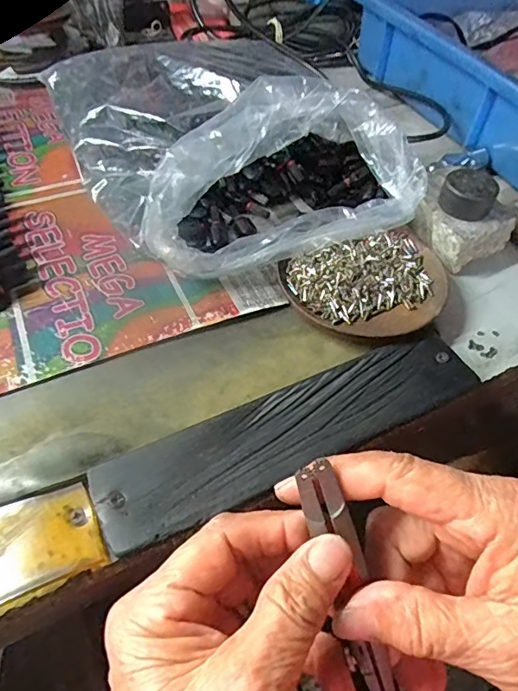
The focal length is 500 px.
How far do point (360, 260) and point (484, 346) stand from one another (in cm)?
10.1

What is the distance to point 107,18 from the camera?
0.56m

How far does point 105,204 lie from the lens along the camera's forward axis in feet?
1.28

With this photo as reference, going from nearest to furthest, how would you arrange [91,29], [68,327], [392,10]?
1. [68,327]
2. [392,10]
3. [91,29]

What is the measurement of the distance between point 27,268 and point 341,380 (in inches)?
9.10

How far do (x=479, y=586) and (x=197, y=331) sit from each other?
0.21m

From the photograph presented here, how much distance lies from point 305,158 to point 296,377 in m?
0.21

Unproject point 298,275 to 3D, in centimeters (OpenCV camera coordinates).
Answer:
(2.7, -4.8, 34.4)

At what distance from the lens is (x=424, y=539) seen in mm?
188

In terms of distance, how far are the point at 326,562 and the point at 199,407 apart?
0.14m

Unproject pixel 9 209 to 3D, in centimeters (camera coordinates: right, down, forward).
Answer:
(-19.3, -10.6, 38.9)

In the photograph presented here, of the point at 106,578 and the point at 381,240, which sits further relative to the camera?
the point at 381,240

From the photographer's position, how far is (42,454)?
26.5cm

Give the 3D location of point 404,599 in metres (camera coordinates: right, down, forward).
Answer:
(0.049, 0.086, 0.170)

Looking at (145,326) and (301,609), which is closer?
(301,609)

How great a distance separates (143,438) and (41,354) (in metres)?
0.09

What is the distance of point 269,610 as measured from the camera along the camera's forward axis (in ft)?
0.53

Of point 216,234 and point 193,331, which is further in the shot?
point 216,234

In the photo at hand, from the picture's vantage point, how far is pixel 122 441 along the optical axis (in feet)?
0.91

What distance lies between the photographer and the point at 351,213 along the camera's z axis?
0.38m

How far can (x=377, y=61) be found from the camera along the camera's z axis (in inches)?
21.27

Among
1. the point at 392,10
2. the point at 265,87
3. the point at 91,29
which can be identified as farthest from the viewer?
the point at 91,29

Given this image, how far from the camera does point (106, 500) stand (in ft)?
0.81
